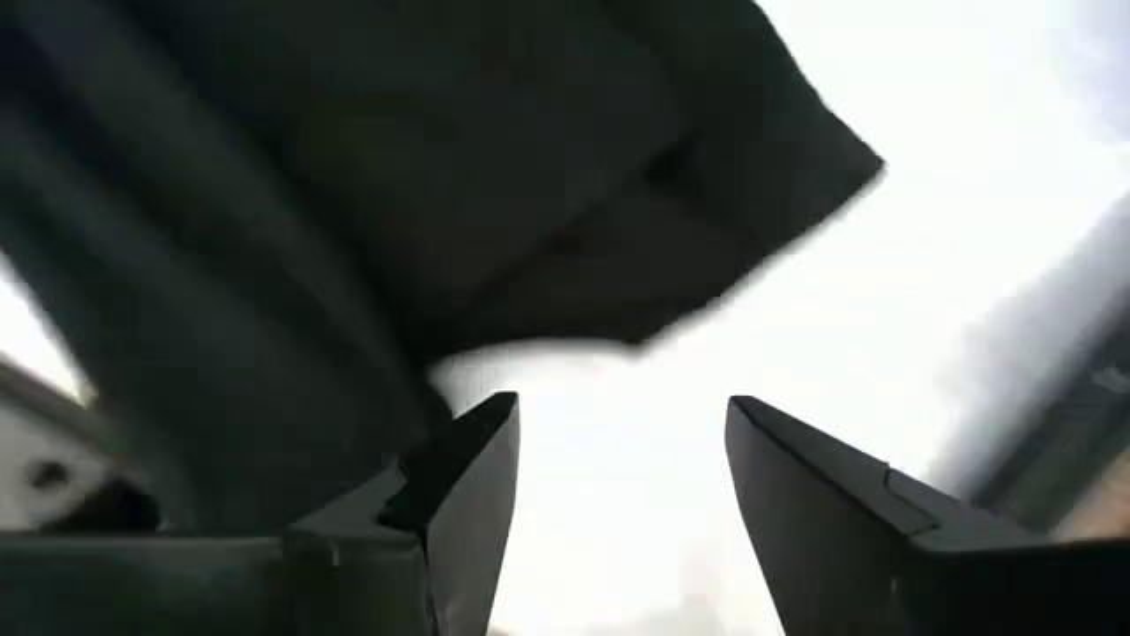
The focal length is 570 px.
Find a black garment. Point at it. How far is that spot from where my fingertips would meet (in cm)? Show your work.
Where the fingertips would meet: at (623, 418), depth: about 10.9 cm
Black garment: at (339, 188), depth: about 19.1 cm
Forward = object depth - fingertip depth = 19.1 - 10.9 = 8.2 cm
Right of the fingertips: about -8.7 cm
Down from the fingertips: about -6.3 cm
Straight-line distance = sqrt(forward^2 + right^2 + down^2) = sqrt(8.2^2 + (-8.7)^2 + (-6.3)^2) = 13.5 cm
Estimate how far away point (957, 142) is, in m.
0.17
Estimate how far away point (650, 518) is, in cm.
20.6
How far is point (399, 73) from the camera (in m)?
0.18
